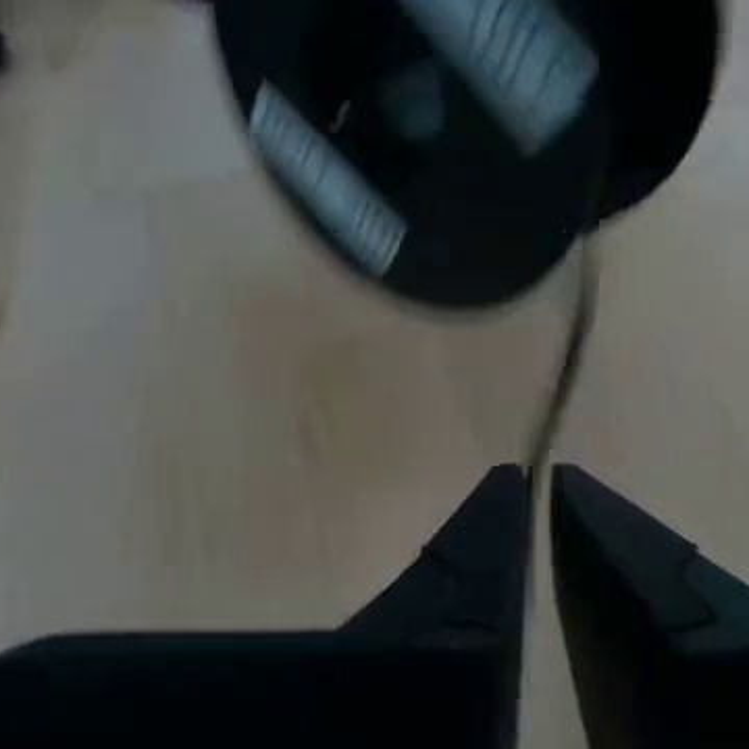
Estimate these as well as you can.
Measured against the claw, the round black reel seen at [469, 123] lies left.
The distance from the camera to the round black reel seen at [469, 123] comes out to 3.4 inches.
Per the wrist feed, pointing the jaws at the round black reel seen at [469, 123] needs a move up.
